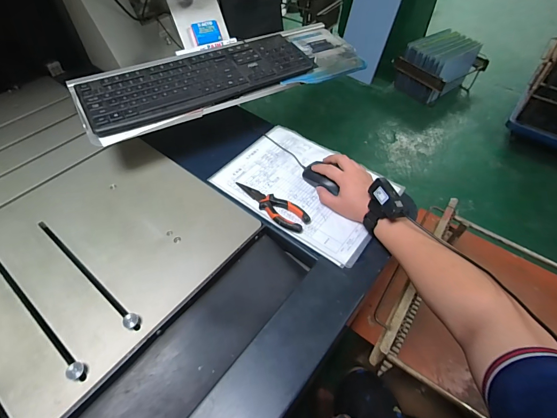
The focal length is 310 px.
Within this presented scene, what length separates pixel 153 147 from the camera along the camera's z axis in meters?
0.648

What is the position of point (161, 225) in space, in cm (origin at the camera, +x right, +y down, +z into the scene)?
(-19.8, 2.8, 52.5)

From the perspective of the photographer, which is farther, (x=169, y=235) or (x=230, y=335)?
(x=169, y=235)

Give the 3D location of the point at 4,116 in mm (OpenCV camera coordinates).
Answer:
(-621, -209, 704)

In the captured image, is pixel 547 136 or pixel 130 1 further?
pixel 547 136

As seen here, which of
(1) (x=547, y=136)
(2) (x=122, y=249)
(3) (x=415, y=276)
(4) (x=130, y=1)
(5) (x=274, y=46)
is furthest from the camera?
(1) (x=547, y=136)

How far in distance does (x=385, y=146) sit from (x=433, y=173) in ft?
1.132

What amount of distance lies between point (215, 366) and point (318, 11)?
105.89 inches

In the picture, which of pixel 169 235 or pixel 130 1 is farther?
pixel 130 1

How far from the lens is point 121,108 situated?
1.760 feet

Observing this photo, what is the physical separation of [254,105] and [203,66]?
166.9 centimetres

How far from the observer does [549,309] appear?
0.799 metres

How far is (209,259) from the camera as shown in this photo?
48.8 centimetres

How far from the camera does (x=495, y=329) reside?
13.03 inches

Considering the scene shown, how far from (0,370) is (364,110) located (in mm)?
2242

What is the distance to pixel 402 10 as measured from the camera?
7.002 feet

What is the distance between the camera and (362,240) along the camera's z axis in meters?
0.521

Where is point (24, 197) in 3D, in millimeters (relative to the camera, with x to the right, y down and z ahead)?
(-458, -21, 561)

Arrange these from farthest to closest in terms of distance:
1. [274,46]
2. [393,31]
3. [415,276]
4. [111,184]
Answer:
[393,31]
[274,46]
[111,184]
[415,276]

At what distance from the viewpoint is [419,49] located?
7.062 ft

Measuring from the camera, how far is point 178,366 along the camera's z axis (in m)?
0.422

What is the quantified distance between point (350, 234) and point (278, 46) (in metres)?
0.447

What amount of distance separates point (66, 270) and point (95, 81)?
0.343 m
